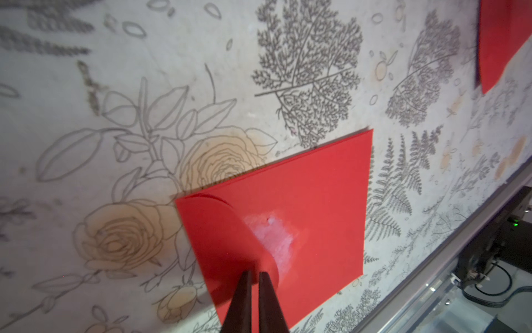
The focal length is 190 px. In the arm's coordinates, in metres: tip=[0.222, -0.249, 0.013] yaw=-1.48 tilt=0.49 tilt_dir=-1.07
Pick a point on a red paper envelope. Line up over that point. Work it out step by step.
Red paper envelope: pixel (279, 221)
Going straight down, the gripper lands at: (258, 276)
Error right in the image ~ 0.012 m
Error up in the image ~ 0.027 m
Image right, in the arm's axes = (cos(yaw), sin(yaw)) = (cos(-1.48), sin(-1.48)) = (0.091, -0.996)
Image up, in the arm's axes = (-sin(yaw), cos(yaw)) = (0.996, 0.091)
Move = error right * image right + error up * image up = 0.012 * (0.091, -0.996) + 0.027 * (0.996, 0.091) = (0.028, -0.009) m
New position = tip + move = (0.222, -0.249) + (0.028, -0.009) = (0.250, -0.258) m
Distance to move = sqrt(0.028**2 + (-0.009)**2) = 0.029 m
Lined up before moving (within 0.02 m)? 0.029 >= 0.02, so no
